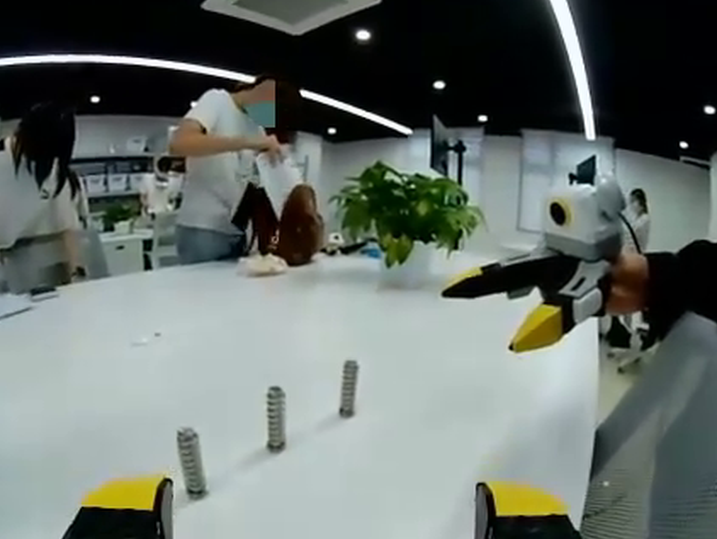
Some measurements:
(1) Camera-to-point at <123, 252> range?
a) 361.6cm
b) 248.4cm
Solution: b
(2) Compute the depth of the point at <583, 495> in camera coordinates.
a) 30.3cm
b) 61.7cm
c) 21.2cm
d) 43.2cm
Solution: c
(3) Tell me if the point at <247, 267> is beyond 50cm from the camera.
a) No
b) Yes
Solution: b
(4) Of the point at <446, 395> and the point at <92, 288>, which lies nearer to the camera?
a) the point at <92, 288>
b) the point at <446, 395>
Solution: b
